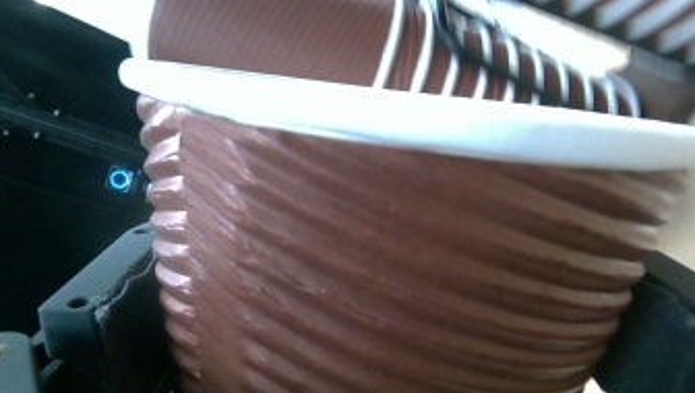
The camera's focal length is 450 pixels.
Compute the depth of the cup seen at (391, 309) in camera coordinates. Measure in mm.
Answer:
Around 55mm.
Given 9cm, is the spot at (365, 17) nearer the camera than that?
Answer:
no
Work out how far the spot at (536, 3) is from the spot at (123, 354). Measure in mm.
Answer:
That's roughly 191mm.
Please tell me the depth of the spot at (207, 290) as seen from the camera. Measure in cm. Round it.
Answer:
That's 6cm.
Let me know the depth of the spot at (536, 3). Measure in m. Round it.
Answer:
I'd estimate 0.18m.
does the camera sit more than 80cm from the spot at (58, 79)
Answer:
yes
